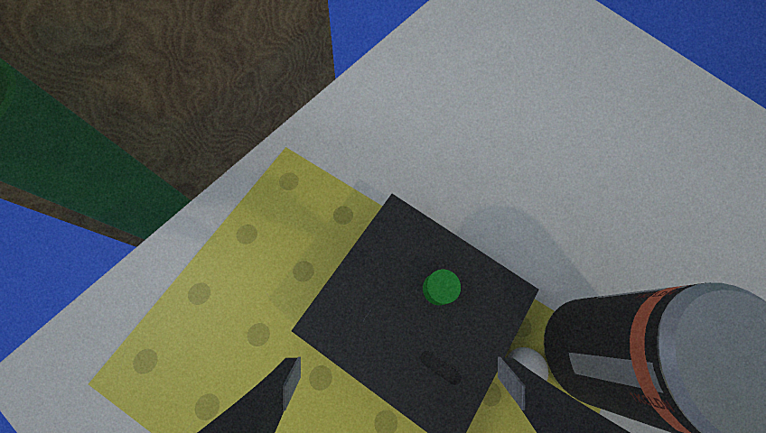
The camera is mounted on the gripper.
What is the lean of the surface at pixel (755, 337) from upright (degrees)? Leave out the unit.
90

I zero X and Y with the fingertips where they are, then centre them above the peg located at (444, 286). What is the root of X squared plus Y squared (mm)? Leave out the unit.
53

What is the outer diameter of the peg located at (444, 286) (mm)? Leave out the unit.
21

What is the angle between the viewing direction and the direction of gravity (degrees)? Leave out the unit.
18

